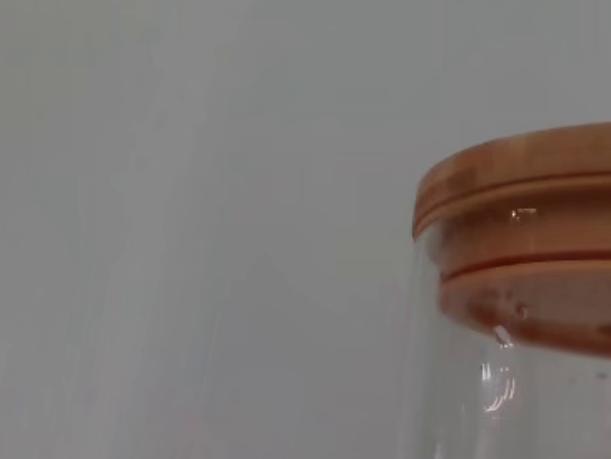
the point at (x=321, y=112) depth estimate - 44.8 cm
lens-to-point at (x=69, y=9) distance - 46.3 cm
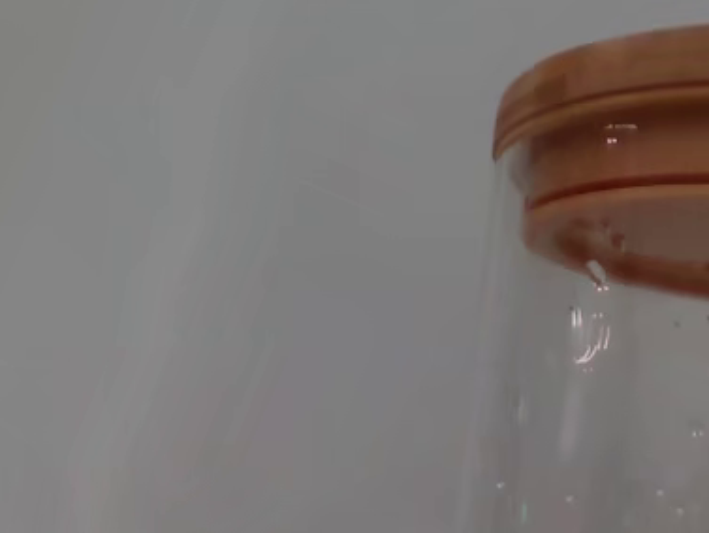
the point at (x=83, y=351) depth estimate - 42.9 cm
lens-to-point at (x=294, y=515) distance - 41.5 cm
